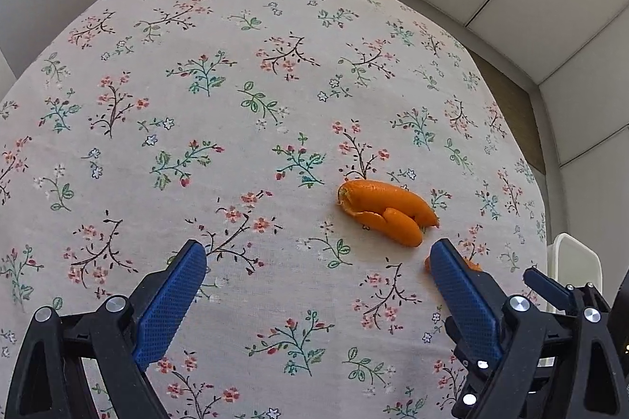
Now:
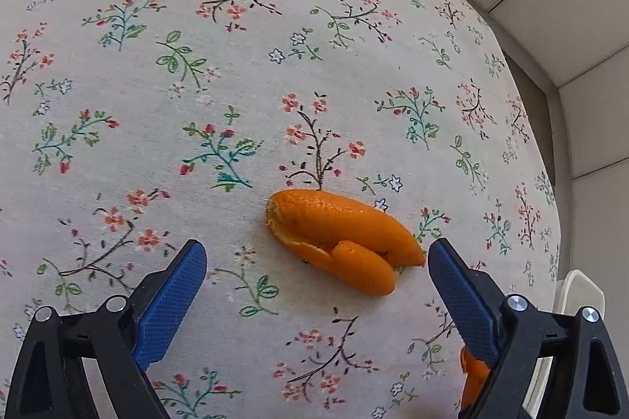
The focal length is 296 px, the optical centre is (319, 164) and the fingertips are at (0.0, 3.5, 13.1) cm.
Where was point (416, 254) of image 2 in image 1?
[433, 217]
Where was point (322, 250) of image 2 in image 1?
[377, 214]
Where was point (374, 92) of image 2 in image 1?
[388, 115]
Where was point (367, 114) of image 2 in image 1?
[386, 130]
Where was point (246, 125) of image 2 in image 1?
[312, 145]
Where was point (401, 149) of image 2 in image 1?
[411, 151]
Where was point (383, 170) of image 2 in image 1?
[402, 166]
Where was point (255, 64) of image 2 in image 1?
[310, 103]
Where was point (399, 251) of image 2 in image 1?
[421, 215]
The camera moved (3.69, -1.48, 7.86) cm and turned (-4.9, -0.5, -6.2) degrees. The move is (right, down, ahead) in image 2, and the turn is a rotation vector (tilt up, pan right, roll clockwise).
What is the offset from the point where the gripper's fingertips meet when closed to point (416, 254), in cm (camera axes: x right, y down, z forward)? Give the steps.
Match in image 1: (433, 217)
Lens distortion: small
Corrected for the turn = (433, 217) rotated by (4.9, 0.5, 6.2) degrees = (429, 203)
Disparity in y = 203 − 254 = -51 px
Pixels from centre = 203 − 164 = 39 px
Depth = (focal length × move down − pixels from centre × move ahead) ÷ disparity = (296 × (-1.48) − 39 × 7.86) ÷ (-51) = (-438.08 − 306.54) ÷ (-51) = -744.62 ÷ (-51) = 14.6 cm
Right of the camera ≈ 5.2 cm
Down from the camera ≈ 4.8 cm
From the fingertips = (right, down, depth) − fingertips = (5.2, 4.8, 14.6) − (0.0, 3.5, 13.1) = (5.2, 1.3, 1.5) cm
Between the fingers? no
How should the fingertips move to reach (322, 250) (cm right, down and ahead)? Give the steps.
Match in image 1: (377, 214)
Lens distortion: small
Corrected for the turn = (377, 214) rotated by (4.9, 0.5, 6.2) degrees = (375, 194)
Disparity in y = 194 − 250 = -56 px
Pixels from centre = 194 − 164 = 30 px
Depth = (focal length × move down − pixels from centre × move ahead) ÷ disparity = (296 × (-1.48) − 30 × 7.86) ÷ (-56) = (-438.08 − 235.8) ÷ (-56) = -673.88 ÷ (-56) = 12.0 cm
Right of the camera = (x − centre x) × depth ÷ focal length = (322 − 319) × 12.0 ÷ 296 = 0.1 cm
Down from the camera = (y − centre y) × depth ÷ focal length = (250 − 164) × 12.0 ÷ 296 = 3.5 cm
From the fingertips = (right, down, depth) − fingertips = (0.1, 3.5, 12.0) − (0.0, 3.5, 13.1) = (0.1, 0.0, -1.1) cm
Between the fingers? yes
